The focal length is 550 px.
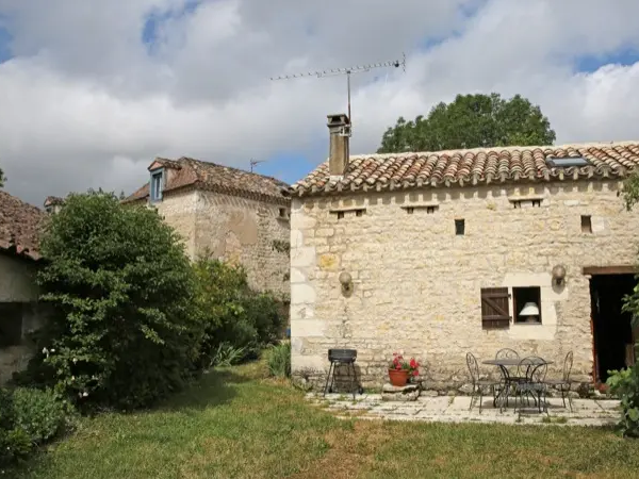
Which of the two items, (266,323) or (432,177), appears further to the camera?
(266,323)

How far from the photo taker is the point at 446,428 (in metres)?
7.71

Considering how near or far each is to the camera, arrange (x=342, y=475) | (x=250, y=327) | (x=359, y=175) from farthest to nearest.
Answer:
(x=250, y=327) > (x=359, y=175) > (x=342, y=475)

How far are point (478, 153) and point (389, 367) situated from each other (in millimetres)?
5751

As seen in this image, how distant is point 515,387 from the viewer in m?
9.06

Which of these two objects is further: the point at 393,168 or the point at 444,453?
the point at 393,168

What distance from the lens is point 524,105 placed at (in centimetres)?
2758

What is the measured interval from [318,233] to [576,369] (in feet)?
18.7

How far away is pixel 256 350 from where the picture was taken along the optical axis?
16491 mm

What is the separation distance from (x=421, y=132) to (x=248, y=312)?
1470cm

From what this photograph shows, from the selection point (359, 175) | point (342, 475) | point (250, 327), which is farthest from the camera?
point (250, 327)

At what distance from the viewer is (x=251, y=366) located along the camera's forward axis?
14363mm

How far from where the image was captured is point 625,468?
5622 mm

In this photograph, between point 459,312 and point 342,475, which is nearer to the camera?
point 342,475

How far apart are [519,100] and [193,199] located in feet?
56.8

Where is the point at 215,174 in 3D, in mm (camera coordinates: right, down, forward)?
(-4111, -2605, 22251)

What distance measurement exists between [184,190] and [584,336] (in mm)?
15513

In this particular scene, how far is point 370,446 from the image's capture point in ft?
22.9

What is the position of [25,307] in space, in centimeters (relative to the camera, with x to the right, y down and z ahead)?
(-446, 103, 866)

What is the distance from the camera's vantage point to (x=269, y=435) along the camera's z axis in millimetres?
7443

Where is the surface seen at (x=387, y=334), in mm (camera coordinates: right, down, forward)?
(1362, 1915, 11050)

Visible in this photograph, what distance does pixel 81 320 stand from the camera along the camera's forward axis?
816cm

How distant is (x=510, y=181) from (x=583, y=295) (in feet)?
8.37
